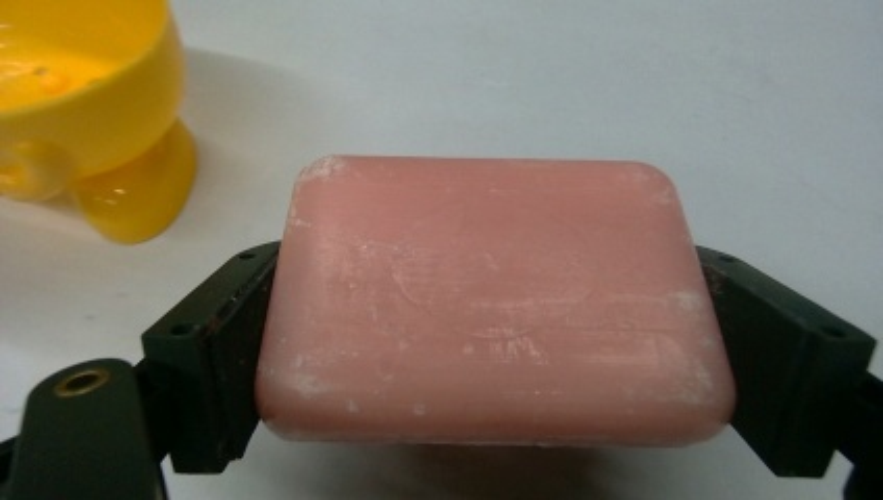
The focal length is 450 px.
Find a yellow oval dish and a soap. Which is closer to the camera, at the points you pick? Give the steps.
Yellow oval dish: at (96, 142), depth ≈ 10.2 cm
Soap: at (492, 313), depth ≈ 7.0 cm
Comparison: 7.0 < 10.2
Closer: soap
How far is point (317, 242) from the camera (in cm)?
7.7
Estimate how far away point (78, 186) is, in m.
0.125
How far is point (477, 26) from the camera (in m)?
0.184
